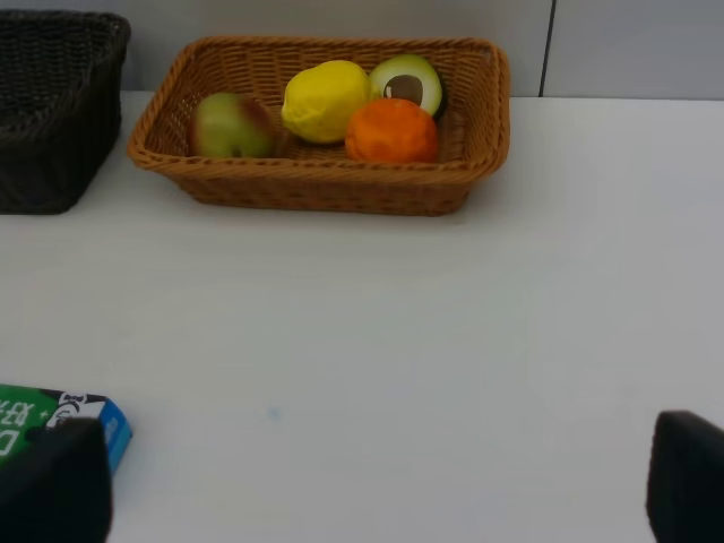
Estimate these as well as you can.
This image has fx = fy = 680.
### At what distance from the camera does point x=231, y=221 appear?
I'd say 56.5cm.

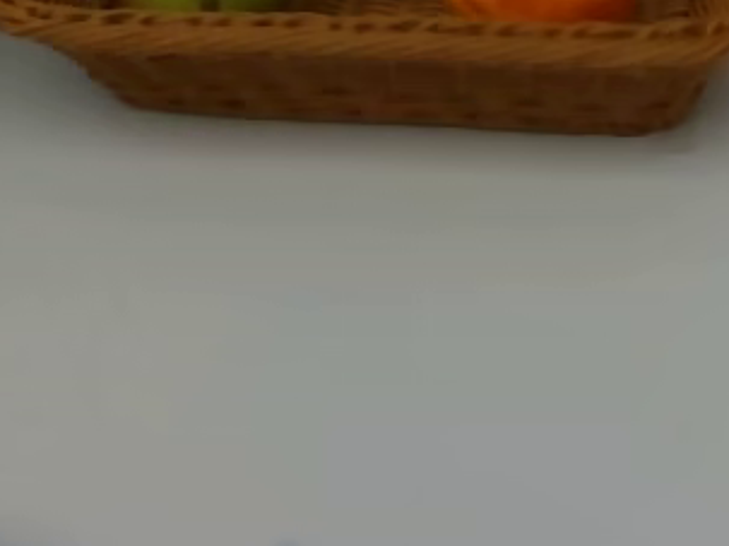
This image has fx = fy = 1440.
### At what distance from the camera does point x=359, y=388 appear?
I'd say 47.8cm.

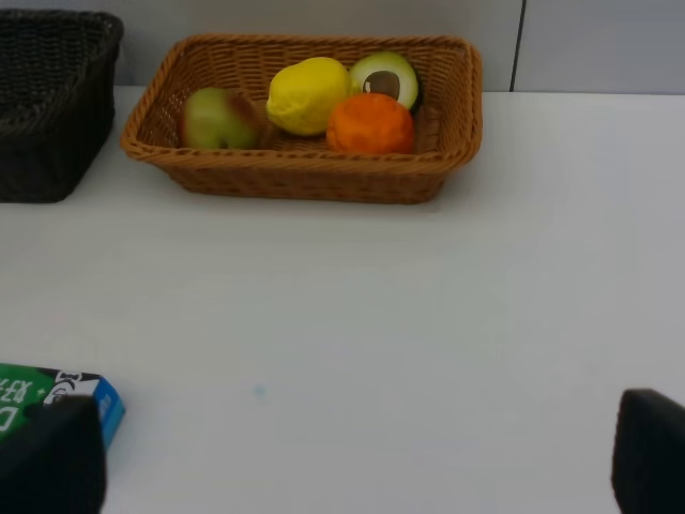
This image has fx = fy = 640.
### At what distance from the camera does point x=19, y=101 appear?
I'd say 67.2cm.

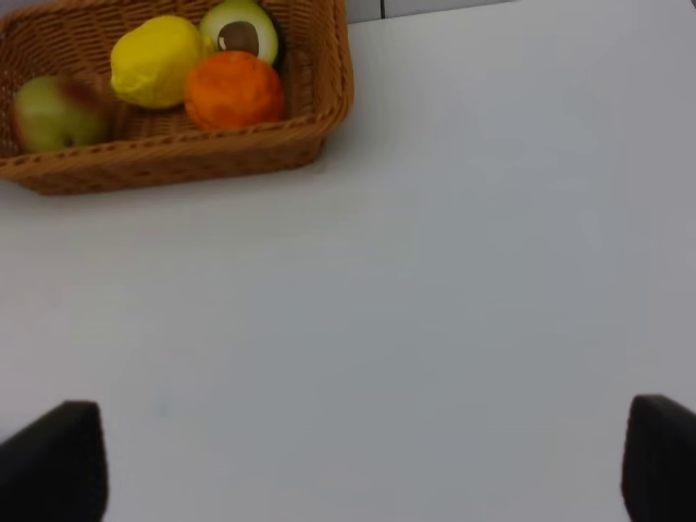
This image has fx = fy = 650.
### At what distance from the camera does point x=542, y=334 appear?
I'd say 41.5cm.

